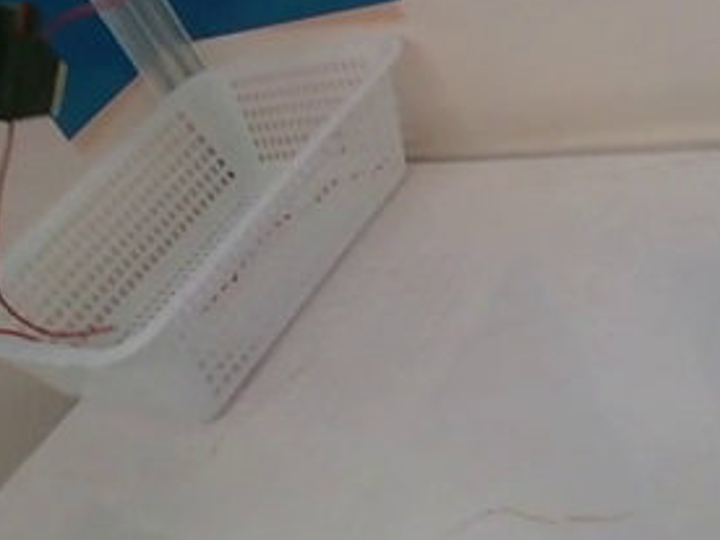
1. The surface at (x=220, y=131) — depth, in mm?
~930 millimetres
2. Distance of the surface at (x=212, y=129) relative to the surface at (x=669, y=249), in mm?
~463 millimetres
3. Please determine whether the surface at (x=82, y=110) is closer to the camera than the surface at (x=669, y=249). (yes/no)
no
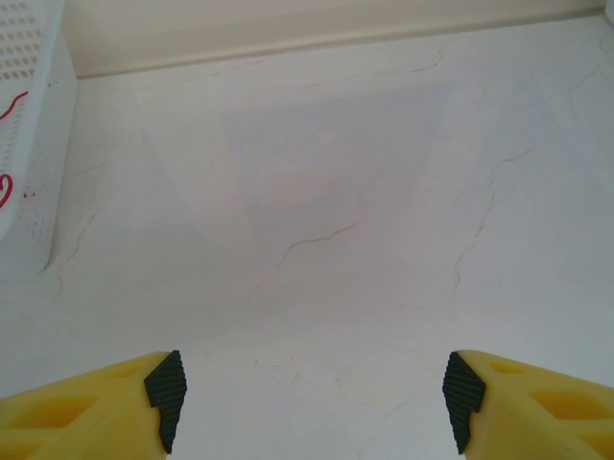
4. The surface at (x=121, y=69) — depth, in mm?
~519 millimetres
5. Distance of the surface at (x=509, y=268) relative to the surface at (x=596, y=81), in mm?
~309 millimetres
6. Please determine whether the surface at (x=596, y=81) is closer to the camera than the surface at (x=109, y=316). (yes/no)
no
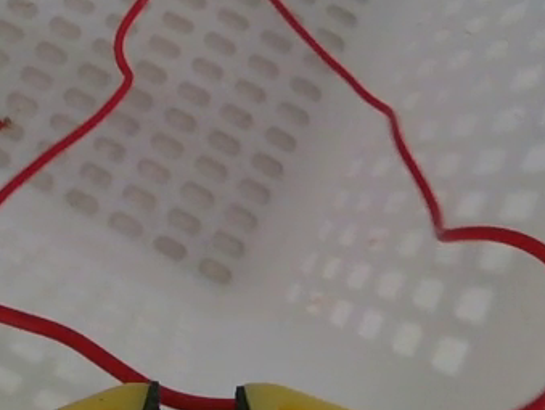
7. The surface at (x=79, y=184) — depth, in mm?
~195 millimetres
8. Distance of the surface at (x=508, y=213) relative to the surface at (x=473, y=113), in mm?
~35 millimetres
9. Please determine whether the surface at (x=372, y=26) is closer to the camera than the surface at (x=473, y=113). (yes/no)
no
